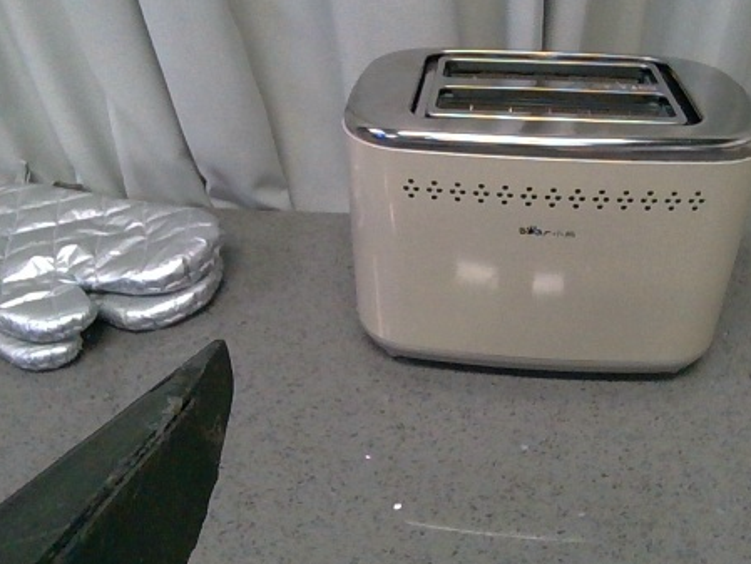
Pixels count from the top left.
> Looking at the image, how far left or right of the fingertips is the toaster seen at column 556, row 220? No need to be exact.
6 centimetres right.
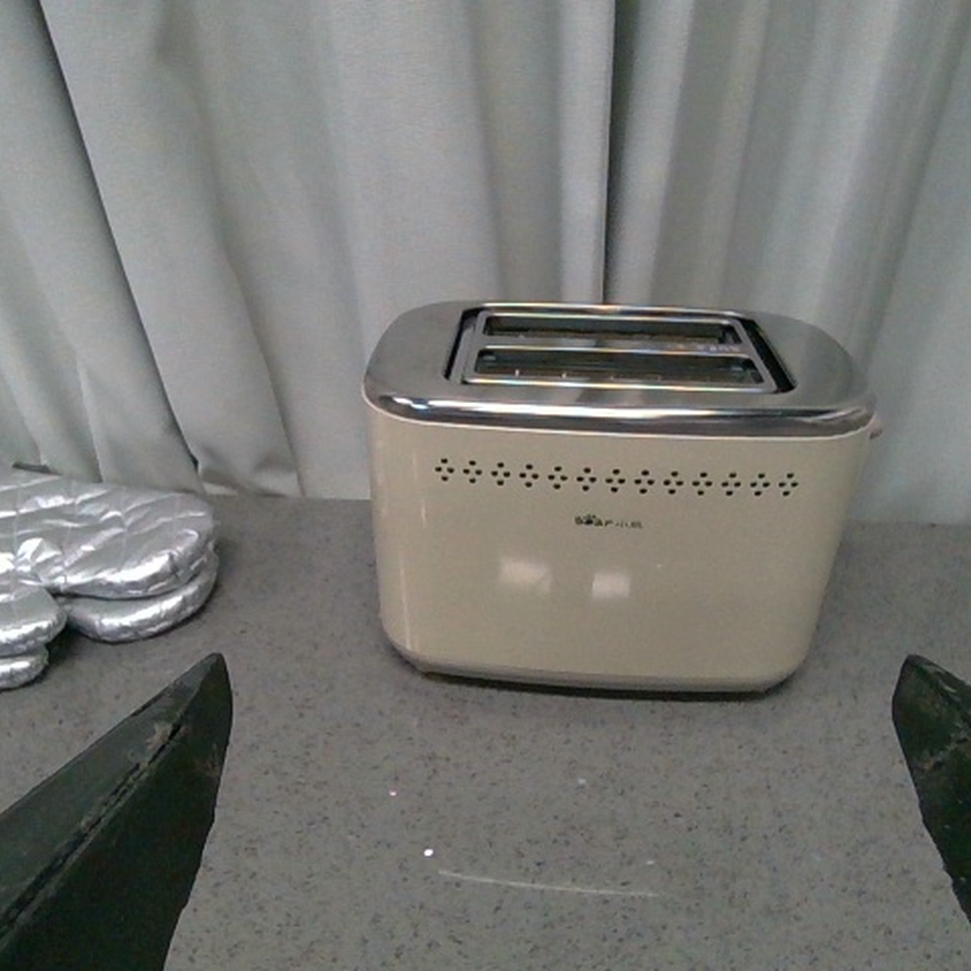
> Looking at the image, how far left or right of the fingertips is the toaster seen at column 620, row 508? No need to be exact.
6 centimetres right.
